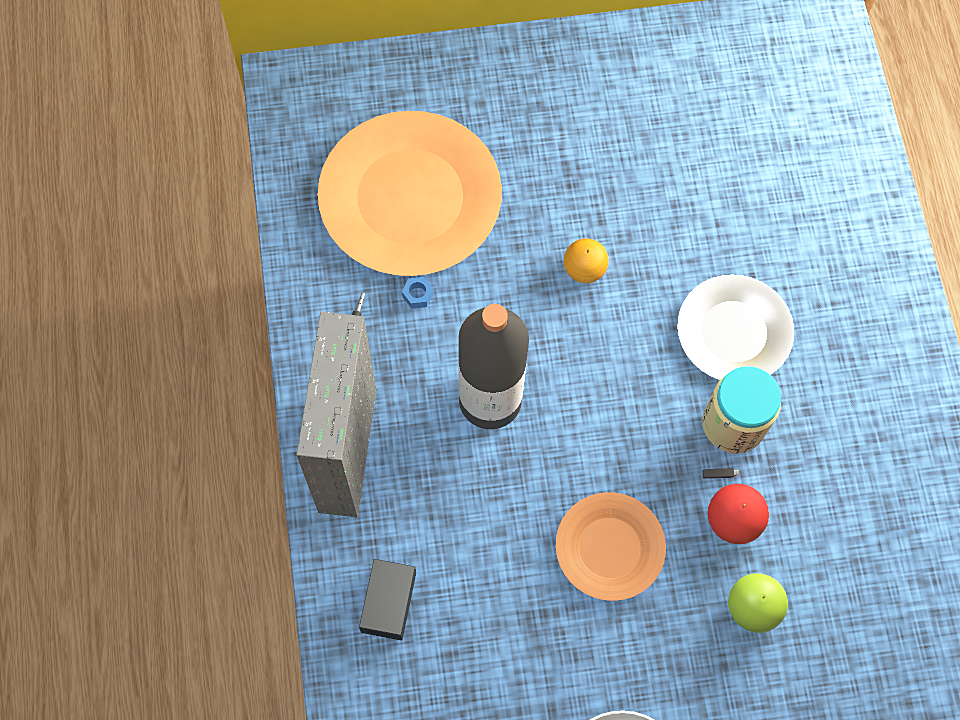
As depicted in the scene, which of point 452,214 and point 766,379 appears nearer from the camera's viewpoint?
point 766,379

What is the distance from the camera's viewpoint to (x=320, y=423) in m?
1.71

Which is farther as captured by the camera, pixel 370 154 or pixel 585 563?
pixel 370 154

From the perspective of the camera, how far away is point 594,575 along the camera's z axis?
1917mm

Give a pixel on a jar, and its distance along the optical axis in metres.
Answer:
[741, 409], 1.879 metres

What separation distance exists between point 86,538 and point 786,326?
1493mm

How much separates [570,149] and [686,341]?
1.144 ft

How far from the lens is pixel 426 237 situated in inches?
82.24

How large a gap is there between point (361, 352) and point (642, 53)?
74.6cm

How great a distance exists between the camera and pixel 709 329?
2.04 metres

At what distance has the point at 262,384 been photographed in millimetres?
2938

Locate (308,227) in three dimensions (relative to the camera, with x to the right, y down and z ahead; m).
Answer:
(-0.250, -0.193, 2.097)

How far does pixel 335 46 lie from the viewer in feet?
7.23

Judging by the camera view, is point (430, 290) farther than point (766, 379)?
Yes

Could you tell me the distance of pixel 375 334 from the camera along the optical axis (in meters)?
2.04

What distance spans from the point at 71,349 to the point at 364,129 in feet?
3.64

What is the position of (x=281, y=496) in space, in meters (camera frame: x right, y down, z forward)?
(-0.394, 0.271, 2.856)

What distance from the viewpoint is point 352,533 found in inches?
76.35
